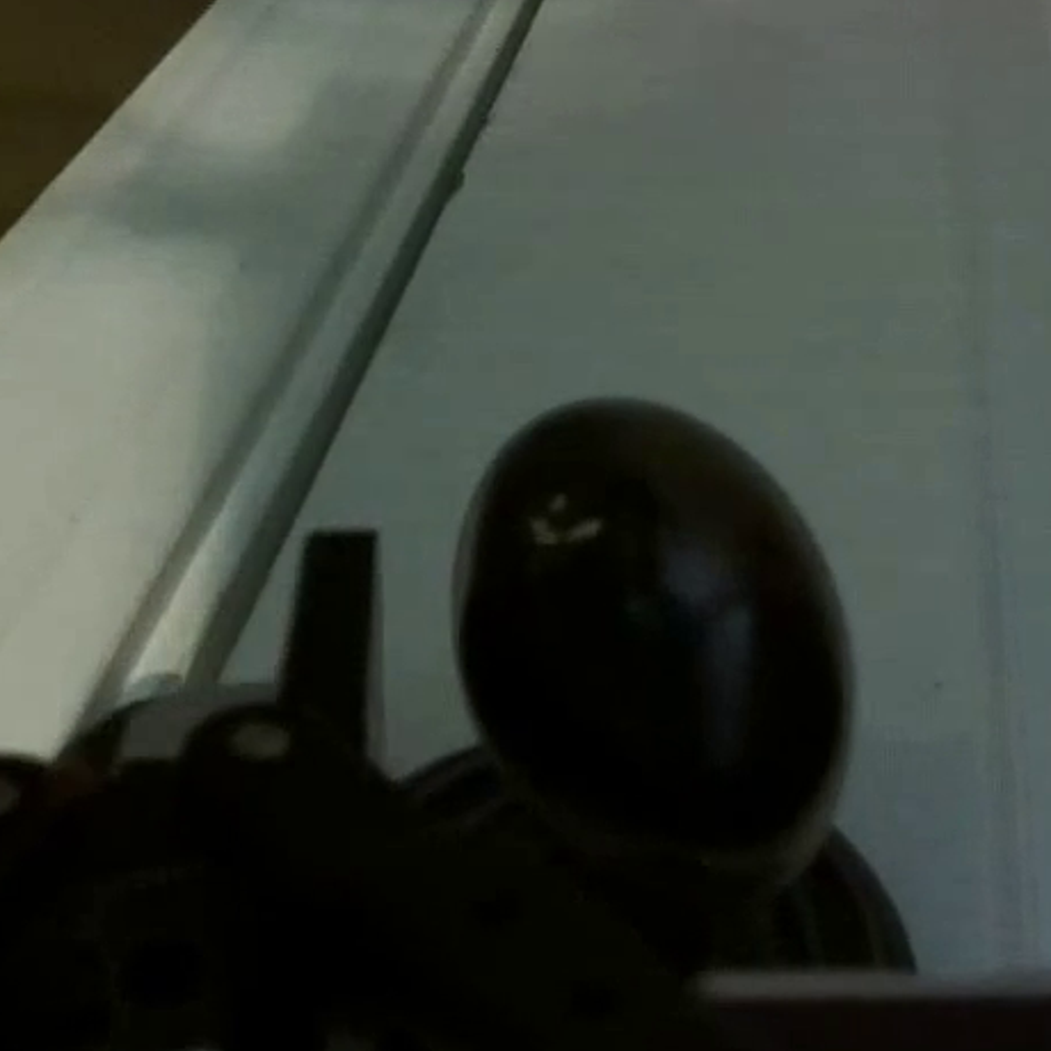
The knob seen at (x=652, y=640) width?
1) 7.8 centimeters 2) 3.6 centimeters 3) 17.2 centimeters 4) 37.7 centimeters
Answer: 2
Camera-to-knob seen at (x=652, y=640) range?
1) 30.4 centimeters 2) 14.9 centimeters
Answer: 2
